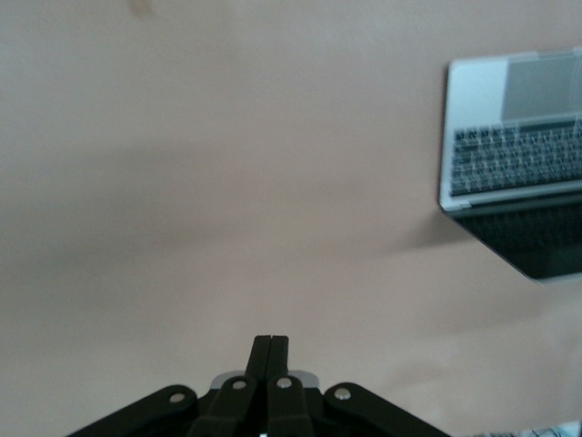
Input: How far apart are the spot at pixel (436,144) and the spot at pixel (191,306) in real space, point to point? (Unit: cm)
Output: roughly 45.1cm
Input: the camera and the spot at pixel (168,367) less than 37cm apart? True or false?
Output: false
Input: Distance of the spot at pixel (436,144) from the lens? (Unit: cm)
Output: roughly 51.3cm
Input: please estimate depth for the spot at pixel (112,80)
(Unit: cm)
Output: roughly 43.1cm
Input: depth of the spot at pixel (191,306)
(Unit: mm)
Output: roughly 566mm
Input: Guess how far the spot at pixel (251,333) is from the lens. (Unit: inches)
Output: roughly 23.6in
